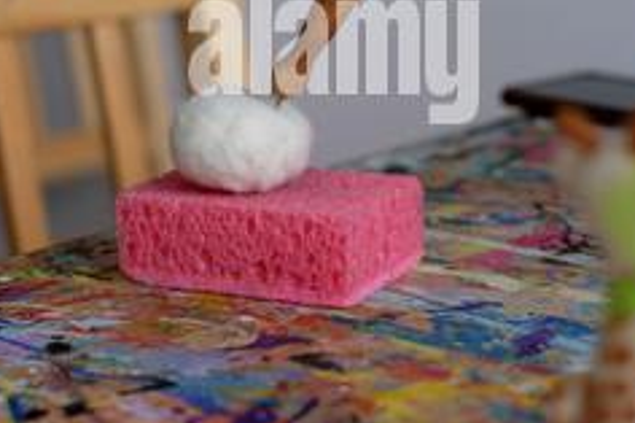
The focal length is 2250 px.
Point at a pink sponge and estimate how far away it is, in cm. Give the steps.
Pixel: (275, 235)
Edge pixels: (119, 238), (421, 233)
Size in pixels = sqrt((421 - 119)^2 + (238 - 233)^2) = 302 px
Real size: about 13.9 cm
Distance from the camera = focal length * real size / size in pixels = 2250 * 13.9 / 302 = 103.6 cm
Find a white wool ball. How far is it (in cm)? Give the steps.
Pixel: (240, 141)
Edge pixels: (170, 136), (310, 146)
Size in pixels = sqrt((310 - 170)^2 + (146 - 136)^2) = 140 px
Real size: about 6.5 cm
Distance from the camera = focal length * real size / size in pixels = 2250 * 6.5 / 140 = 104.5 cm
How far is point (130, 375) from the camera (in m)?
0.943
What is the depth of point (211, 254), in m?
1.044
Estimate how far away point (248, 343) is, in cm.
97.7
